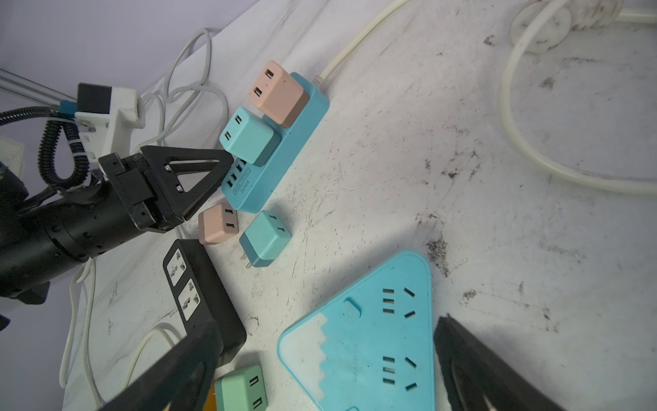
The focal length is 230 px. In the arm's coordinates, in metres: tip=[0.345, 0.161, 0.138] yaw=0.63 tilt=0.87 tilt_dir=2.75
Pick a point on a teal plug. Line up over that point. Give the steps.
Teal plug: pixel (249, 139)
Spot straight below the gripper: (385, 299)
Error right in the picture ≈ -0.113 m
Error up in the picture ≈ 0.134 m
Picture right, in the arm's axes = (cos(yaw), sin(yaw)) = (cos(0.63), sin(0.63)) = (0.808, 0.589)
Picture up, in the arm's axes = (-sin(yaw), cos(yaw)) = (-0.589, 0.808)
Move = error right × picture right + error up × picture up = -0.113 × (0.808, 0.589) + 0.134 × (-0.589, 0.808) = (-0.170, 0.042) m
Target = tip + move = (0.345, 0.161) + (-0.170, 0.042) = (0.175, 0.203) m
Length of the move = √((-0.170)² + 0.042²) = 0.175 m
Already lined up (within 0.02 m)? 0.175 ≥ 0.02, so no
